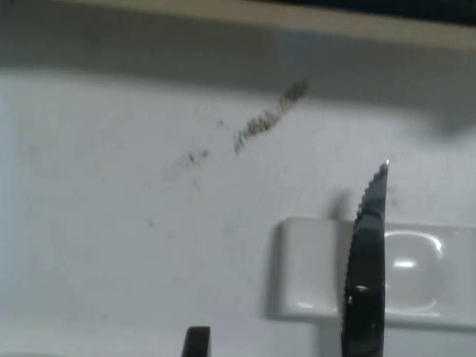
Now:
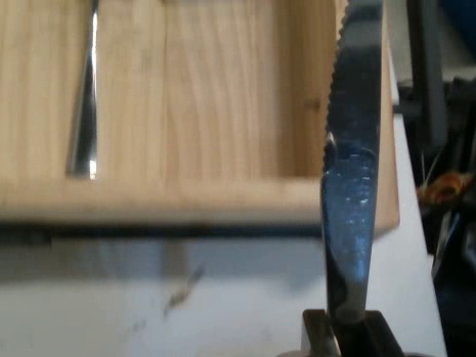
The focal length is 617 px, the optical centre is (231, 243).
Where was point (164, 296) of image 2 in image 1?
[240, 118]
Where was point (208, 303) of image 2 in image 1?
[308, 138]
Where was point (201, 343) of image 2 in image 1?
[289, 197]
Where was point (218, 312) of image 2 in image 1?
[322, 154]
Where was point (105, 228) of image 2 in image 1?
out of view
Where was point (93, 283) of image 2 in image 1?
[134, 83]
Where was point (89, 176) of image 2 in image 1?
out of view
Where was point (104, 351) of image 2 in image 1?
[140, 189]
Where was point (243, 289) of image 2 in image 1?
[366, 124]
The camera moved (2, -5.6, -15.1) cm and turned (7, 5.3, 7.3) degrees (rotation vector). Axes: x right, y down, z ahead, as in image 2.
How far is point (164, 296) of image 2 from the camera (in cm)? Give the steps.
In image 1: (240, 118)
Lens distortion: small
Corrected for the turn = (240, 118) rotated by (-7, -5.3, -7.3) degrees = (172, 198)
Disparity in y = 198 - 296 = -98 px
Pixels from centre = 198 - 243 = -45 px
Depth = (focal length * move down - pixels from centre * move ahead) / disparity = (617 * (-5.6) - (-45) * (-15.1)) / (-98) = (-3455.2 - 679.5) / (-98) = -4134.7 / (-98) = 42.2 cm
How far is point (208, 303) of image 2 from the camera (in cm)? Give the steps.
In image 1: (308, 138)
Lens distortion: small
Corrected for the turn = (308, 138) rotated by (-7, -5.3, -7.3) degrees = (241, 210)
Disparity in y = 210 - 303 = -93 px
Pixels from centre = 210 - 243 = -33 px
Depth = (focal length * move down - pixels from centre * move ahead) / disparity = (617 * (-5.6) - (-33) * (-15.1)) / (-93) = (-3455.2 - 498.3) / (-93) = -3953.5 / (-93) = 42.5 cm
